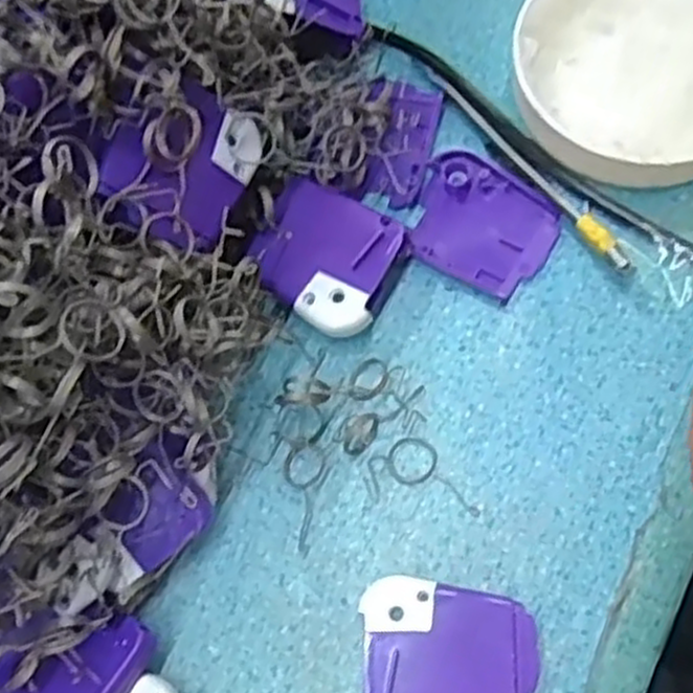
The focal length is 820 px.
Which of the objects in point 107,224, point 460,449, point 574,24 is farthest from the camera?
point 574,24

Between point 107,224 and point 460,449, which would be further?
point 460,449

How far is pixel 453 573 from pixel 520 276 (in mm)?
122

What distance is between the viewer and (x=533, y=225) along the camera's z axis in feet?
1.13

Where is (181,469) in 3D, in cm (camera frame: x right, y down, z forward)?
(-5.8, 4.4, 28.9)

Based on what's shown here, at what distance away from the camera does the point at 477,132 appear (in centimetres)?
36.4

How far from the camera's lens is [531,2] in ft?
1.18

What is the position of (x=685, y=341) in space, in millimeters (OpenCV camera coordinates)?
(134, -1, 323)

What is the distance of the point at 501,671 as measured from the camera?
279mm

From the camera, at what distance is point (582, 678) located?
11.07 inches

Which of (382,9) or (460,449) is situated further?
(382,9)

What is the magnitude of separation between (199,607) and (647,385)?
7.59 inches

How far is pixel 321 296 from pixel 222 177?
2.28 inches

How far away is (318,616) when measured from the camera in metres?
0.30

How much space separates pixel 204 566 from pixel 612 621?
0.15 m

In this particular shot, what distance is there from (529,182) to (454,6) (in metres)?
0.10

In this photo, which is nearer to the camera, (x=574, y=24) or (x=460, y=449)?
(x=460, y=449)

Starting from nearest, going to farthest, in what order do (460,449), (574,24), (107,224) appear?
(107,224) → (460,449) → (574,24)

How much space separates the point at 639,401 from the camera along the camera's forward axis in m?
0.32

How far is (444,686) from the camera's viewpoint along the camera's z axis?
27.9 cm

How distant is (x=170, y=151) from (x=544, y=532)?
0.19 metres

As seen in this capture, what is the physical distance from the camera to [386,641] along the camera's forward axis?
0.941ft

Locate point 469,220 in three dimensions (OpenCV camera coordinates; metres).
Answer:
(0.052, -0.051, 0.349)
